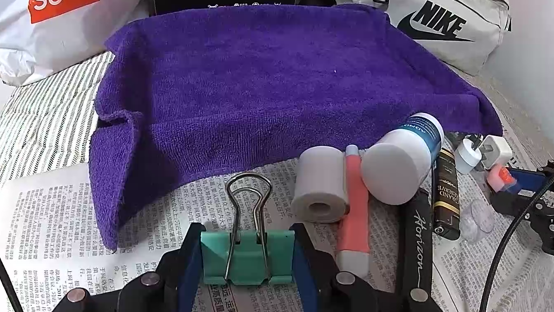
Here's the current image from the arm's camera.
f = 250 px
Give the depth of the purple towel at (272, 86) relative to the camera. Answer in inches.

7.9 in

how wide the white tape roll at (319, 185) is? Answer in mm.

25 mm

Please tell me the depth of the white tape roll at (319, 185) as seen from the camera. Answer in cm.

11.5 cm

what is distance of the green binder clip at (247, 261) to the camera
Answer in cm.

10.8 cm

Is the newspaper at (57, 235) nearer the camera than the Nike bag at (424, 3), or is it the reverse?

The newspaper

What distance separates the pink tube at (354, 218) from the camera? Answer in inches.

4.7 in

